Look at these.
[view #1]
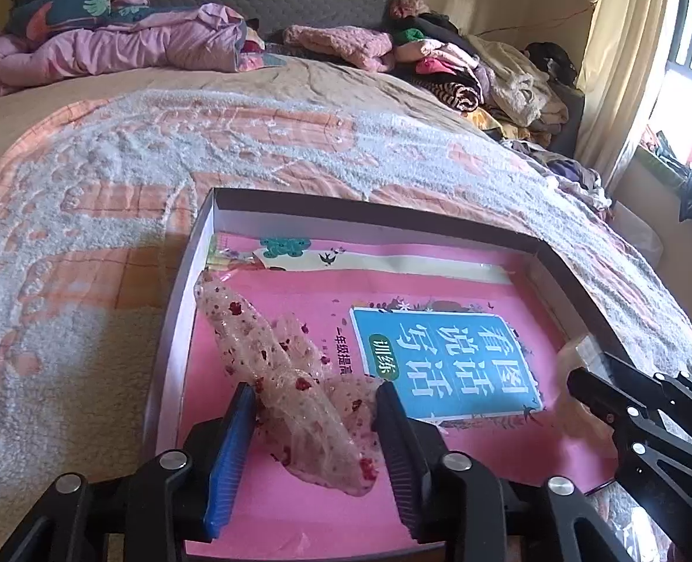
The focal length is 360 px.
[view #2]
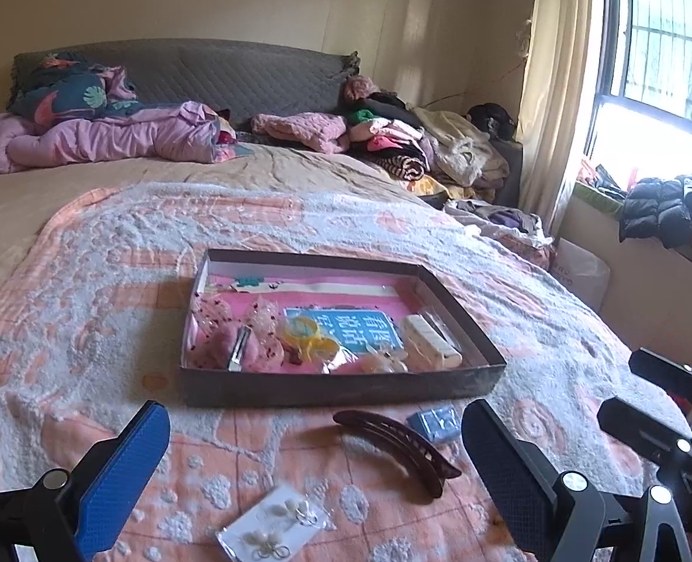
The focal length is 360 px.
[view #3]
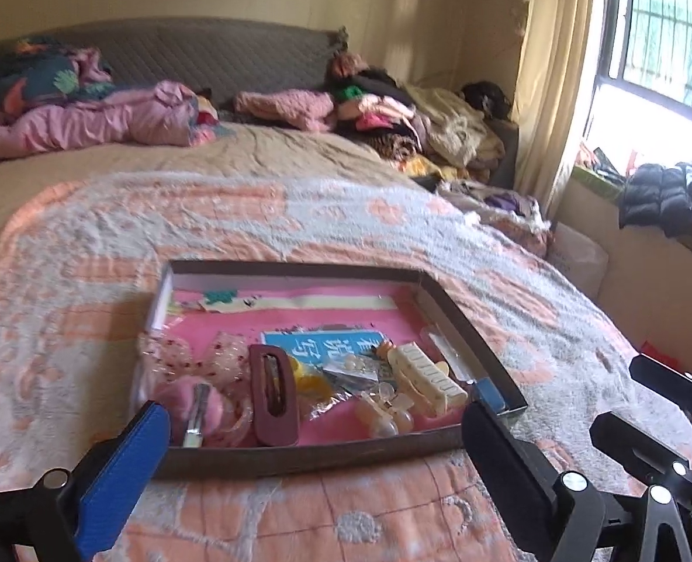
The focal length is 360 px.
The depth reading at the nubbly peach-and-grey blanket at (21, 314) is 261 millimeters.
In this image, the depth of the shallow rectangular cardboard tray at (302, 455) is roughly 199 millimeters.
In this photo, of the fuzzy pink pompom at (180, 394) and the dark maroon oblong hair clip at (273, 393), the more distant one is the dark maroon oblong hair clip.
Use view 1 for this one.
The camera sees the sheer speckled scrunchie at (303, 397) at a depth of 115 millimeters.
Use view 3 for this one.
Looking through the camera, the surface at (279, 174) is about 855 millimeters away.
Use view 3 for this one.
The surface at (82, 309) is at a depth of 293 millimeters.
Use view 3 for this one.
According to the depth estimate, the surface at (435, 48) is 2165 millimeters from the camera.
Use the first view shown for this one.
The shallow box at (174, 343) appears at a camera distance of 141 millimeters.
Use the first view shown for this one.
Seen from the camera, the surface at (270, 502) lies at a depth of 125 millimeters.
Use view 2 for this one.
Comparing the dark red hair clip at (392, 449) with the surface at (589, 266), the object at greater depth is the surface at (589, 266).
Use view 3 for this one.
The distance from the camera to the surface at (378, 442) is 212 millimeters.
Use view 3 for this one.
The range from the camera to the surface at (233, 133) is 1309 millimeters.
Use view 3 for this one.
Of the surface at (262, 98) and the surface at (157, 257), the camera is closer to the surface at (157, 257).
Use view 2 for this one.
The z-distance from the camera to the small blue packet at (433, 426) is 261 millimeters.
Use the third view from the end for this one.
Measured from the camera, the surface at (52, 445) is 110 millimeters away.
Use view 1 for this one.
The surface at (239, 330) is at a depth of 136 millimeters.
